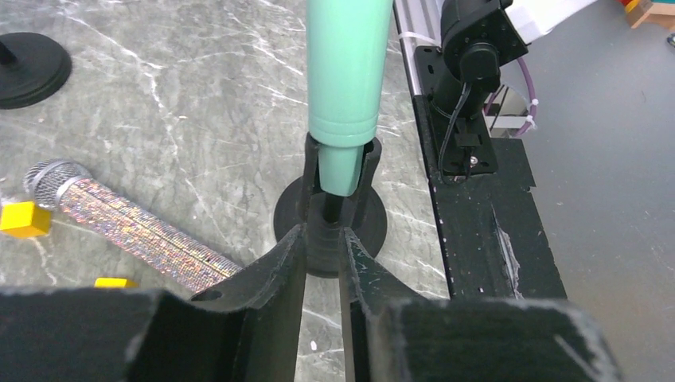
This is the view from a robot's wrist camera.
pixel 52,185 distance to camera (centimeters): 30.2
pixel 220,242 depth value (centimeters): 33.9
pixel 450,64 depth value (centimeters): 34.1
